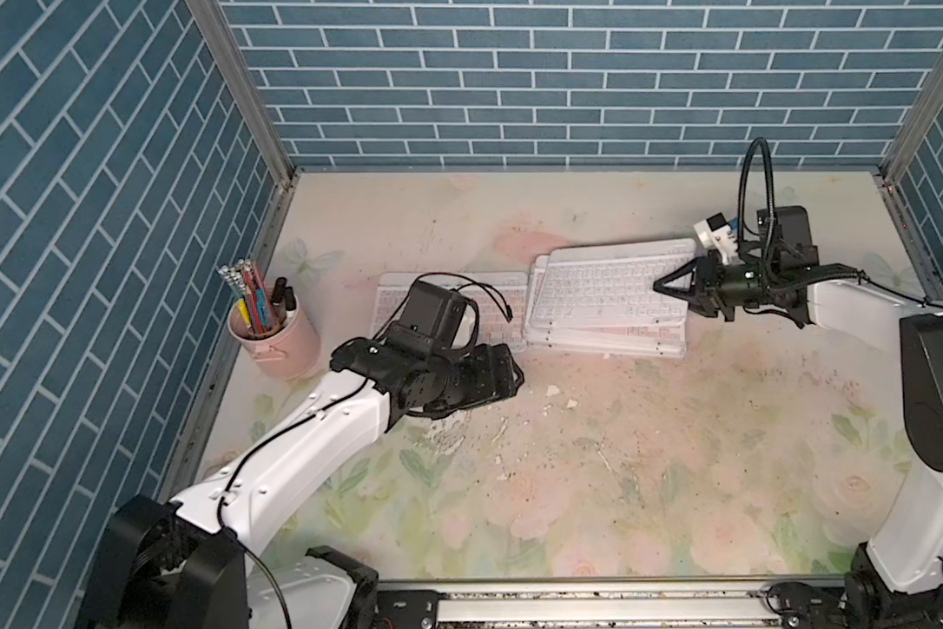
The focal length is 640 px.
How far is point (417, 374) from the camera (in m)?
0.61
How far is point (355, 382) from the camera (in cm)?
56.8
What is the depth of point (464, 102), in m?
1.14
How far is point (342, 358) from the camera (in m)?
0.60
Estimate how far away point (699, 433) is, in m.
0.90
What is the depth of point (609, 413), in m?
0.93
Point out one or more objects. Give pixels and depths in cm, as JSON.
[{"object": "coloured pens bundle", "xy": [264, 313], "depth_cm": 88.9}]
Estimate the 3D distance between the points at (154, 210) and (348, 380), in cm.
51.9
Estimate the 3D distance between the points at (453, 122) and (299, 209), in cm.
32.5
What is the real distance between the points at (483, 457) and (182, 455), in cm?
44.8
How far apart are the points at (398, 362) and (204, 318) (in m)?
0.58
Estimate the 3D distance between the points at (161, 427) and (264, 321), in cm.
21.2
